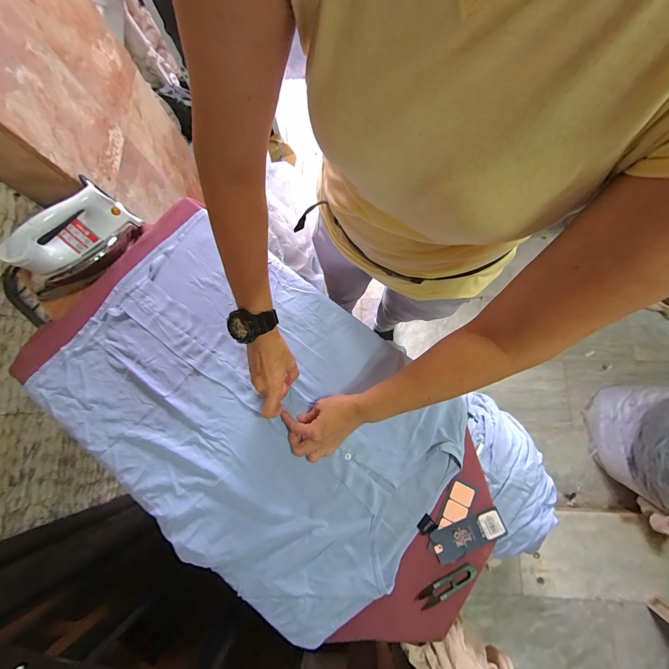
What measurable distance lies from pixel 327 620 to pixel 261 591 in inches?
4.21

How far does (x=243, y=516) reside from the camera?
18.58 inches

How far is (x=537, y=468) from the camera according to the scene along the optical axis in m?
0.762

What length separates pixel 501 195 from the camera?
8.92 inches

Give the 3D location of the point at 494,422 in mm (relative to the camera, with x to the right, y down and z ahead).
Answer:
(412, 225, 758)

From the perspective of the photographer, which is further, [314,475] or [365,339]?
[365,339]

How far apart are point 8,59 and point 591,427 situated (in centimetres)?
194.6

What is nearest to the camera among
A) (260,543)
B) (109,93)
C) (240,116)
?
(240,116)

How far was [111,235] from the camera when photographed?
0.587 m

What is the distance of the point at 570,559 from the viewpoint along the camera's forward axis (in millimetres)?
1121

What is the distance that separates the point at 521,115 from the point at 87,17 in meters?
0.928

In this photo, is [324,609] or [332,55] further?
[324,609]

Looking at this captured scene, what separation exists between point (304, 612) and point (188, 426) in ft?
1.104

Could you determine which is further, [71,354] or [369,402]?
[71,354]

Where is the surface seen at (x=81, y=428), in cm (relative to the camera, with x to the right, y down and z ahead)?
(-43.4, 16.1, 50.7)

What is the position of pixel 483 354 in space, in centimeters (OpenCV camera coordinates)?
(15.8, 2.1, 31.4)

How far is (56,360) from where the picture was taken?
0.534 metres

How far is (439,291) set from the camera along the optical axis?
0.485m

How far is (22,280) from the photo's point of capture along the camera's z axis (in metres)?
0.630

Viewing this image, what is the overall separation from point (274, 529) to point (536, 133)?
22.18 inches

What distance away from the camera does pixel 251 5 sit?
0.196 meters

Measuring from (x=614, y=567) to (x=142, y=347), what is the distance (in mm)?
1693

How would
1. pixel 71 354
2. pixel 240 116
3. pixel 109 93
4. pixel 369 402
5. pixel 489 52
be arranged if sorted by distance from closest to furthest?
pixel 489 52
pixel 240 116
pixel 369 402
pixel 71 354
pixel 109 93
